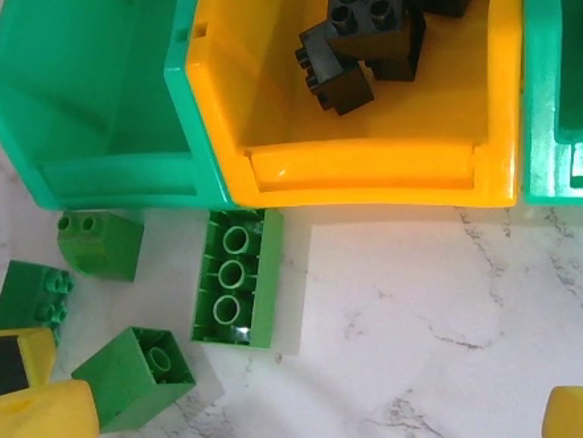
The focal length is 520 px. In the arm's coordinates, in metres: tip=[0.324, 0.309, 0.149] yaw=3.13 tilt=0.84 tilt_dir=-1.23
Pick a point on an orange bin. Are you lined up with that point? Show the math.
Orange bin: pixel (357, 174)
Where the gripper would land, going straight down: (438, 403)
Offset right in the image ≈ -0.019 m
Offset up in the image ≈ 0.087 m
Image right, in the arm's axes = (cos(yaw), sin(yaw)) = (cos(3.13), sin(3.13)) = (-1.000, 0.012)
Image up, in the arm's axes = (-sin(yaw), cos(yaw)) = (-0.012, -1.000)
Move = offset right × image right + offset up × image up = -0.019 × (-1.000, 0.012) + 0.087 × (-0.012, -1.000) = (0.018, -0.087) m
Target = tip + move = (0.324, 0.309) + (0.018, -0.087) = (0.342, 0.222) m
Length of the move = √(0.018² + (-0.087)²) = 0.089 m
Lined up (within 0.02 m)? 0.089 ≥ 0.02, so no
